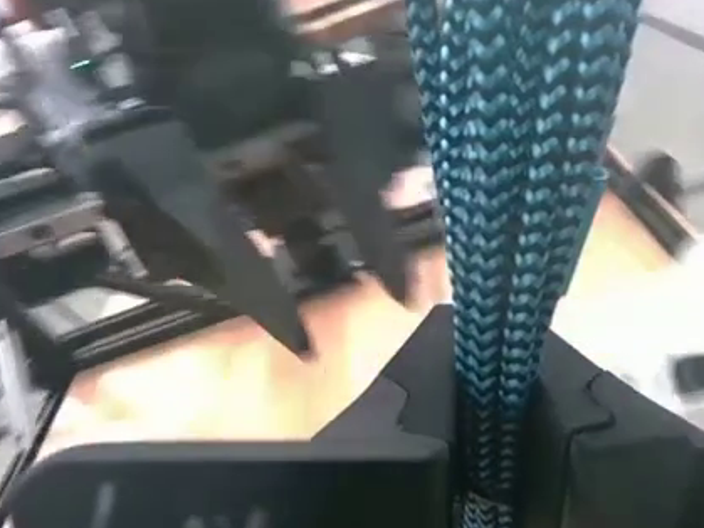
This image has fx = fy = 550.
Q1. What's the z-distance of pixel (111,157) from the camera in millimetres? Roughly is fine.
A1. 169

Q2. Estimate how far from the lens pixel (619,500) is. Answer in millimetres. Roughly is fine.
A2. 48

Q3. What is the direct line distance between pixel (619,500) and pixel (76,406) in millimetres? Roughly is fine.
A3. 748

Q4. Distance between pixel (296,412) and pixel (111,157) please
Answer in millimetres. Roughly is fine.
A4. 415

